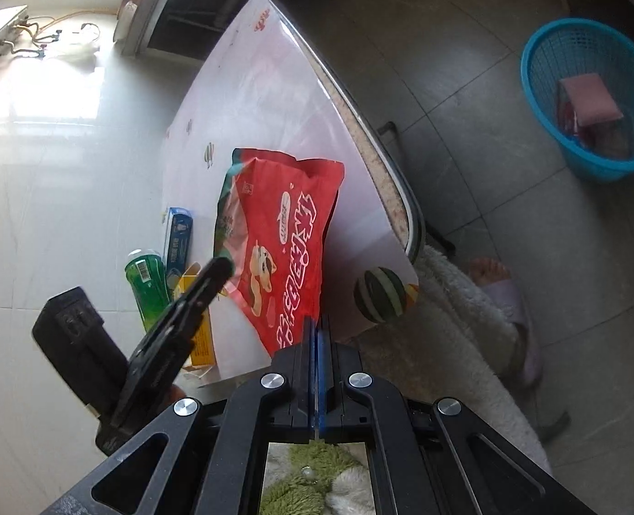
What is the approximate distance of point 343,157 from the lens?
159 millimetres

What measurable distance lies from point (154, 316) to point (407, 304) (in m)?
0.376

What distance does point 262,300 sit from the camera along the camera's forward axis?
17.6 cm

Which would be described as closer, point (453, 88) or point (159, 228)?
point (453, 88)

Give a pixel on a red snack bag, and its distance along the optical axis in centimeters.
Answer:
[284,225], 15.4 centimeters

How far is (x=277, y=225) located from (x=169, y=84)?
1.144 m

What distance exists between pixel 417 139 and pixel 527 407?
0.669 m

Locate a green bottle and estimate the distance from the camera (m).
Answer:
[146,285], 0.368 m

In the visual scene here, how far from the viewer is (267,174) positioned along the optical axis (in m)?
0.174

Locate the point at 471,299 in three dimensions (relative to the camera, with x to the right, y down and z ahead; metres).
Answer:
(0.157, 0.043, 0.253)

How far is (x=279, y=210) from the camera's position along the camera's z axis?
161 mm

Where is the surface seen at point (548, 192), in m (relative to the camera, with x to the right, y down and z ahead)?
(0.440, -0.122, 0.386)

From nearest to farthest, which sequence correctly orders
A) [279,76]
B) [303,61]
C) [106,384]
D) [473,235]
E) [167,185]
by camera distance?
1. [106,384]
2. [303,61]
3. [279,76]
4. [473,235]
5. [167,185]

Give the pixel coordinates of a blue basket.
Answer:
[541, 69]

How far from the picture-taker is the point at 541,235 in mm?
404

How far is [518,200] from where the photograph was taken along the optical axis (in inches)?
17.30

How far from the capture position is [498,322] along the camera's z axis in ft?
1.013

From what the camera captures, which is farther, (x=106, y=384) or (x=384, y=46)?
(x=384, y=46)

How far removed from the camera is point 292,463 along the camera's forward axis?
0.213 metres

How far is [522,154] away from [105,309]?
96.2cm
